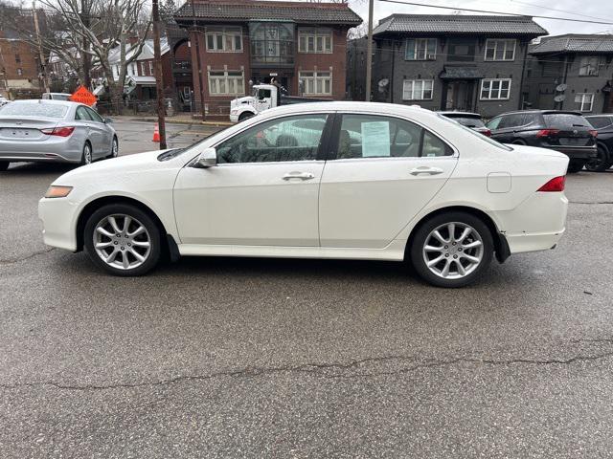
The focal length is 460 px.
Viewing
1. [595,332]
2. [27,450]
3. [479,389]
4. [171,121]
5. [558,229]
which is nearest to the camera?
[27,450]

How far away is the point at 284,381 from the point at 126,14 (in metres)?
42.9

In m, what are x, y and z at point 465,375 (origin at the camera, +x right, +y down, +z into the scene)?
(1.01, 0.93, 2.94)

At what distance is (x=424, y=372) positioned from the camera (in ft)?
9.74

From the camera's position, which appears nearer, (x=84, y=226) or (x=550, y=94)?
(x=84, y=226)

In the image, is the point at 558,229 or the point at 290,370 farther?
the point at 558,229

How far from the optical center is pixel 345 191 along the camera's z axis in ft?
13.5

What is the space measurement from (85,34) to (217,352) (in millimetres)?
42952

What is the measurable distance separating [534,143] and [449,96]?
2979 centimetres

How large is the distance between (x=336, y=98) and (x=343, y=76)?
1.97 m

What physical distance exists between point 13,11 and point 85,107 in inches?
1761

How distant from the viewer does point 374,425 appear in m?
2.48

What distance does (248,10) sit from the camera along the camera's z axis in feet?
119

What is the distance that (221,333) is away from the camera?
3447 mm

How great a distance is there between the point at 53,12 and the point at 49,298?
159 feet

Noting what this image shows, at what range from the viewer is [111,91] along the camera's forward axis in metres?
41.7

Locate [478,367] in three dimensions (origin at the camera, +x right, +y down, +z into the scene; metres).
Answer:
(1.13, 0.91, 3.03)

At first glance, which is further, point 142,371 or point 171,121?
point 171,121

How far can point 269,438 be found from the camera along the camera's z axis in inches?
93.5

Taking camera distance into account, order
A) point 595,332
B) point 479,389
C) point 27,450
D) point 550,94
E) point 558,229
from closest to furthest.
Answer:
point 27,450, point 479,389, point 595,332, point 558,229, point 550,94

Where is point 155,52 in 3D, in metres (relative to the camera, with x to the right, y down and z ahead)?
(-3.81, -4.49, 11.62)

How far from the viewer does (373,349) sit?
3242mm

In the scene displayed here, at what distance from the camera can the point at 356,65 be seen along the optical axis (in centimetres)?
4531
